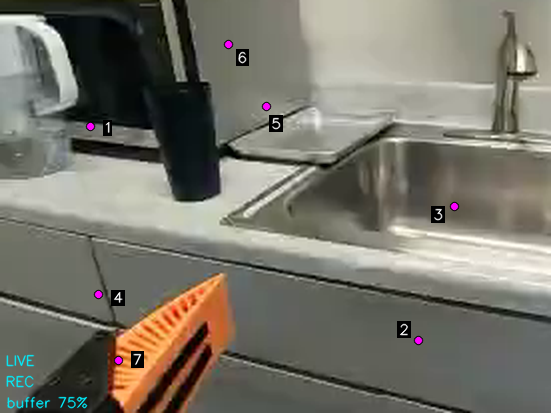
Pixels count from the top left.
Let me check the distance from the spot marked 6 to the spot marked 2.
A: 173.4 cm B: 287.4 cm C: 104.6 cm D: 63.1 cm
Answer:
D
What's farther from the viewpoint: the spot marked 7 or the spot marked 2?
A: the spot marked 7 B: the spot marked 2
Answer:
B
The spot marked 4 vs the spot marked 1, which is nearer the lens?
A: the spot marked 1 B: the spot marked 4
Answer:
B
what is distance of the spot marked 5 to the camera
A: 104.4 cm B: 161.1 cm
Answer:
A
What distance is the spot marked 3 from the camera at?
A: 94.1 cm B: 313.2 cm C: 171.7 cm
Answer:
A
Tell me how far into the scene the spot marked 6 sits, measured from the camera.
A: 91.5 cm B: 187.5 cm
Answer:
A
